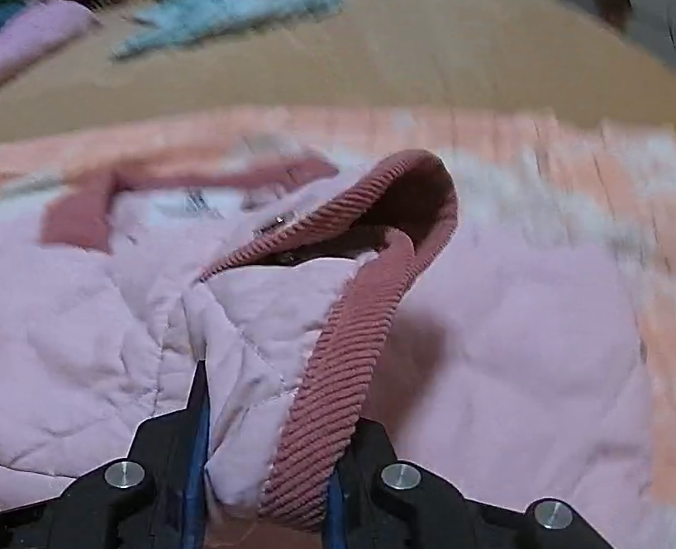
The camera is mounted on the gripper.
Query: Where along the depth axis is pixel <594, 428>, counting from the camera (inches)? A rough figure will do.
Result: 7
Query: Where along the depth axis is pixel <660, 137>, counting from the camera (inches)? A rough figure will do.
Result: 19
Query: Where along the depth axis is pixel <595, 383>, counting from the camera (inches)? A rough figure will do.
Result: 8
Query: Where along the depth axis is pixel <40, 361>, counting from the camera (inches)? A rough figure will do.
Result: 6
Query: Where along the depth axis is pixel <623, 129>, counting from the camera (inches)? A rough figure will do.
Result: 19
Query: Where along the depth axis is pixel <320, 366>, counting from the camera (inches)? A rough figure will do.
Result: 4
